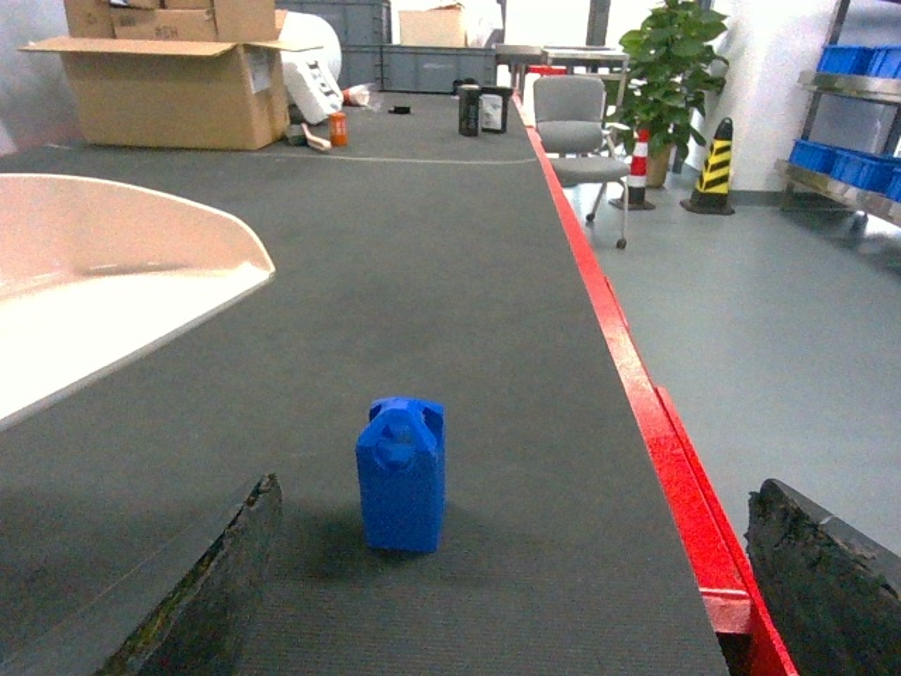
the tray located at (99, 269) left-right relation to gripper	left
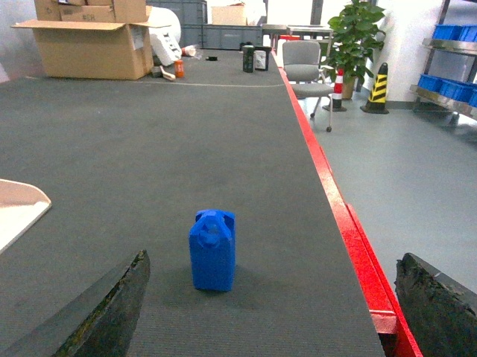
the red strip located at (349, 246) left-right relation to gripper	right
